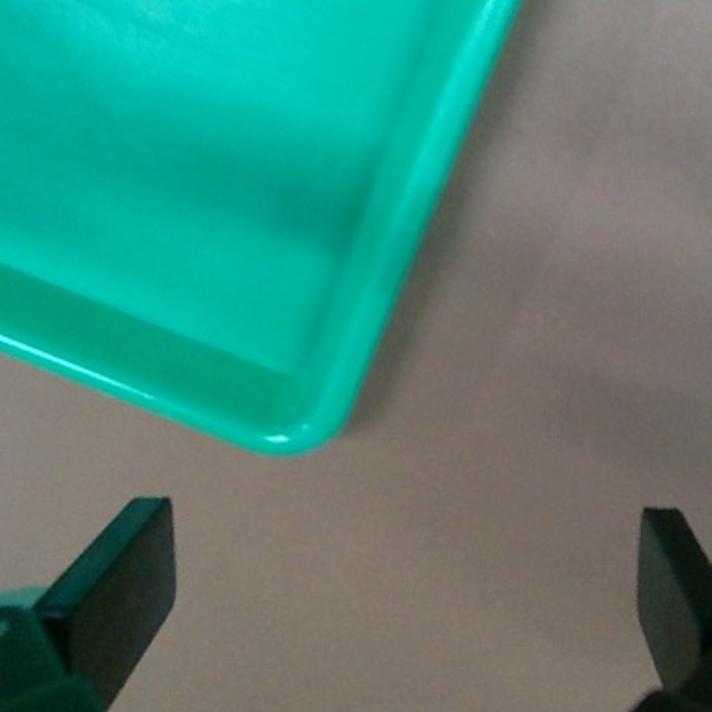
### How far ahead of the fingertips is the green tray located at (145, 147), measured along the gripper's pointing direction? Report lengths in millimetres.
122 mm

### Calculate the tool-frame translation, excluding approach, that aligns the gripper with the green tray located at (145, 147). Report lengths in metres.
left by 0.100 m / up by 0.089 m

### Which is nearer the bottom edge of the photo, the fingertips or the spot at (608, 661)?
the spot at (608, 661)

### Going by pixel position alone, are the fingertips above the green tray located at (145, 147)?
no

